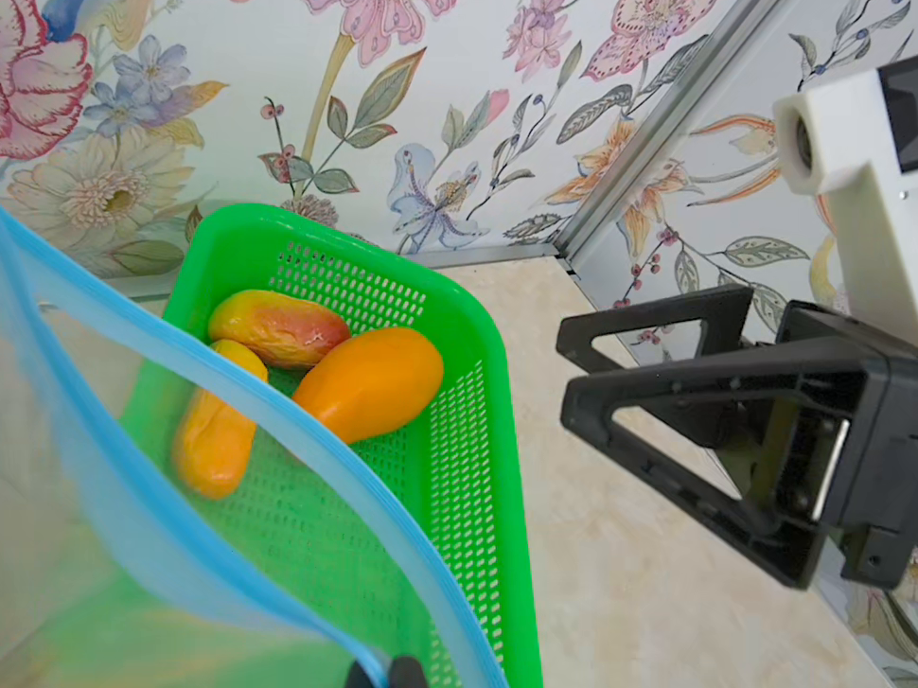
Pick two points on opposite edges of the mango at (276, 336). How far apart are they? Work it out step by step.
Physical size ~ 5.3 cm
Edge pixels: (269, 365), (288, 296)
Size in the image = sqrt((288 - 269)**2 + (365 - 296)**2) = 72 px
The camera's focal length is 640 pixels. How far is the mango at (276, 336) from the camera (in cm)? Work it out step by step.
Distance = focal length * physical size / size in the image = 640 * 5.3 / 72 = 47.1 cm
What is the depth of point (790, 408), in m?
0.189
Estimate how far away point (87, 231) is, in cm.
50.4
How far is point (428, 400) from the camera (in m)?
0.516
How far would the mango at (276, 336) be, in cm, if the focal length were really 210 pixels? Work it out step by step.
Distance = focal length * physical size / size in the image = 210 * 5.3 / 72 = 15.5 cm
